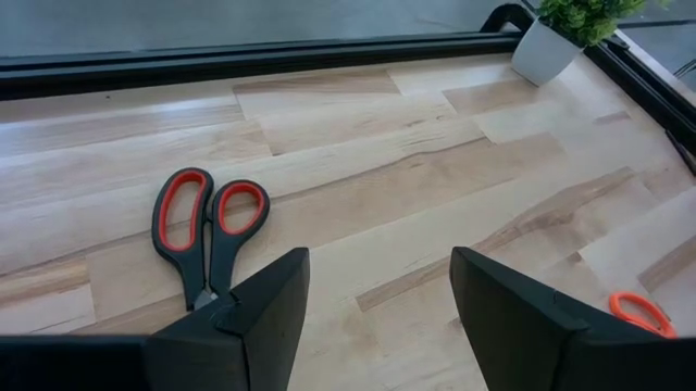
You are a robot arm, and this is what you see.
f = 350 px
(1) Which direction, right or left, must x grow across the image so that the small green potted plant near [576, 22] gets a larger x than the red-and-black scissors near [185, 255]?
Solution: right
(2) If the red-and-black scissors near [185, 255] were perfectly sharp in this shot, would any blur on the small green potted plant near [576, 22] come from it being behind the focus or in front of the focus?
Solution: behind the focus
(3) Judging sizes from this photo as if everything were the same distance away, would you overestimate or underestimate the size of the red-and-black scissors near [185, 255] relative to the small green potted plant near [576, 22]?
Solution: overestimate
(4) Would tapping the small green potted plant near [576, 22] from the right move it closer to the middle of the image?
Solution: yes
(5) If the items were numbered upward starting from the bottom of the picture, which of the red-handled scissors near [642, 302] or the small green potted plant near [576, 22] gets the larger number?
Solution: the small green potted plant
